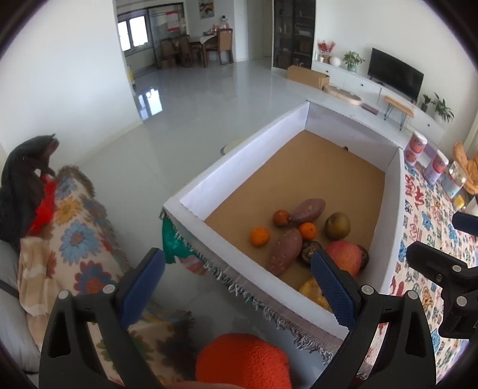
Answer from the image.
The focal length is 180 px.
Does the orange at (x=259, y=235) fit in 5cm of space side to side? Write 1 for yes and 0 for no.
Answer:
1
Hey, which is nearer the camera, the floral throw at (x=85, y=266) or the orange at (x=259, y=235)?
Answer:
orange
